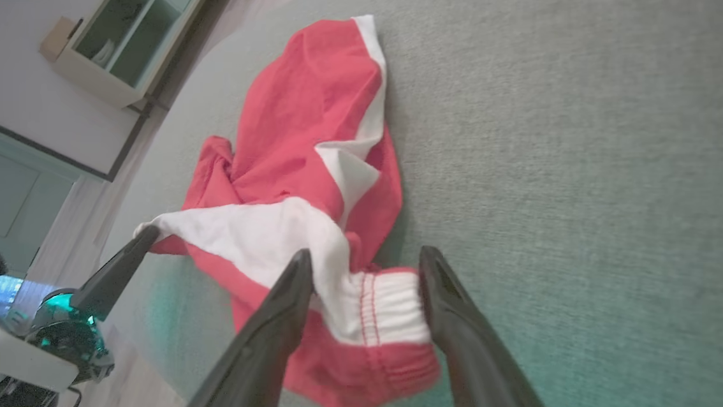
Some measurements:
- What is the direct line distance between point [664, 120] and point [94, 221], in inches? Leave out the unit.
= 91.9
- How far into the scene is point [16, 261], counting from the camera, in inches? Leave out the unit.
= 87.4
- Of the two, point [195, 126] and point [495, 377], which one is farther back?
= point [195, 126]
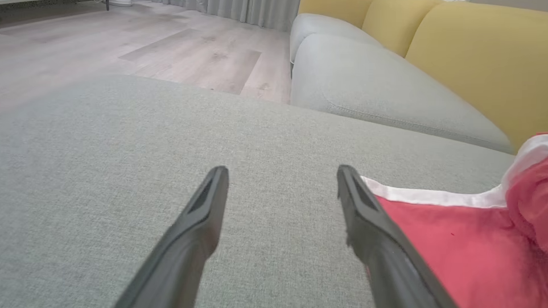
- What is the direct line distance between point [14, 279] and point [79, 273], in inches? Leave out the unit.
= 1.5
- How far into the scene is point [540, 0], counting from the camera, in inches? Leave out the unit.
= 43.2
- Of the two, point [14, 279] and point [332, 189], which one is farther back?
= point [332, 189]
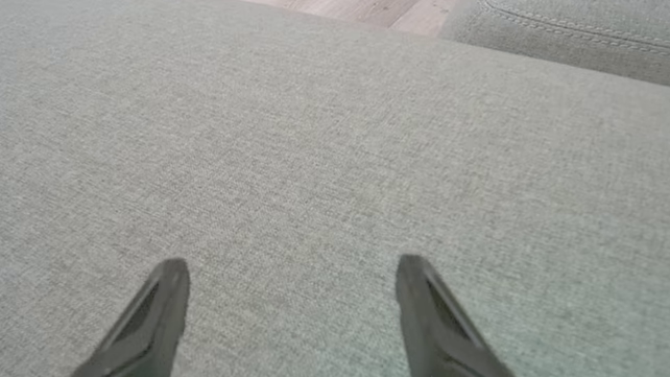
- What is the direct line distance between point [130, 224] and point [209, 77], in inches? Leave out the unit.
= 4.1
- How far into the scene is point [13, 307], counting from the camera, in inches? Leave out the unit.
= 5.6
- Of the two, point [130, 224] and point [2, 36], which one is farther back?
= point [2, 36]
